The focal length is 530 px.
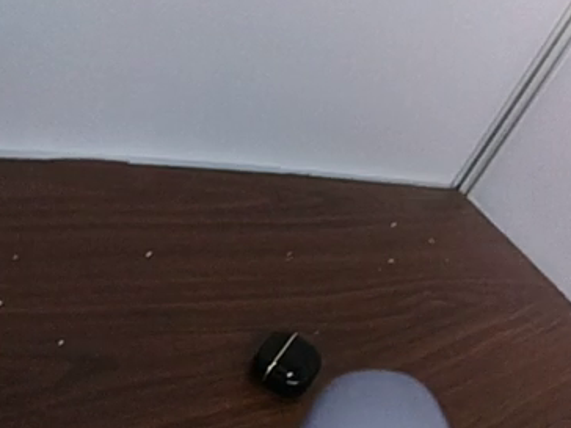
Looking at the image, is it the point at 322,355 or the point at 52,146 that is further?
the point at 52,146

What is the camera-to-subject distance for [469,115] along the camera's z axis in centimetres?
81.1

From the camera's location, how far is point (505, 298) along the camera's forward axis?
62.4 cm

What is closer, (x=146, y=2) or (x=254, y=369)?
(x=254, y=369)

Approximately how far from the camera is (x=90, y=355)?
0.323 meters

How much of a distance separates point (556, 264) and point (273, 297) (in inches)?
22.50

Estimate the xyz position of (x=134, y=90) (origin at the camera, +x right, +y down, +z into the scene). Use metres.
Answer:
(-0.151, -0.122, 0.502)

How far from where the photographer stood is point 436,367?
45.7cm

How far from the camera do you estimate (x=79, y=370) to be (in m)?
0.309

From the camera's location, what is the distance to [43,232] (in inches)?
15.43

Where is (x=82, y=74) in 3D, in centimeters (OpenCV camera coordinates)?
(-19.2, -13.0, 46.3)

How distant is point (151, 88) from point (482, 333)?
1.426 feet

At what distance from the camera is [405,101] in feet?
2.335

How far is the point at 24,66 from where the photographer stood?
42.7 cm

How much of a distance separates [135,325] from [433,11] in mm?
522

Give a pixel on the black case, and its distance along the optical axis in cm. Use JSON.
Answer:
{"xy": [286, 362], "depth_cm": 35.8}

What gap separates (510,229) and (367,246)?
406 mm

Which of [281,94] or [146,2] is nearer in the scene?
[146,2]
